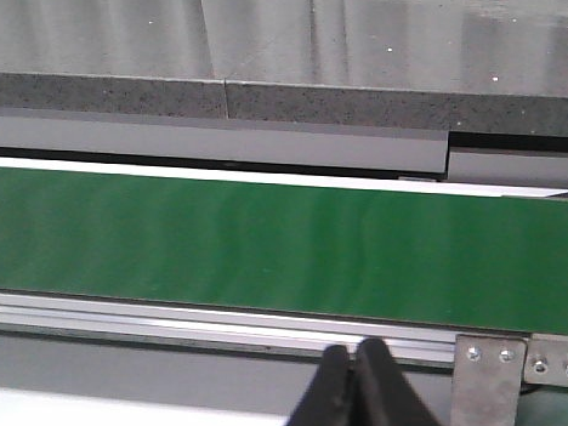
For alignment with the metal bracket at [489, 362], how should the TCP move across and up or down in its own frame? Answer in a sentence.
It's 2.6 inches to the right and 3.9 inches down in the gripper's frame.
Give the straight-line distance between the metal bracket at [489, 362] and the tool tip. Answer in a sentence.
The distance from the fingertips to the metal bracket at [489, 362] is 7.8 inches.
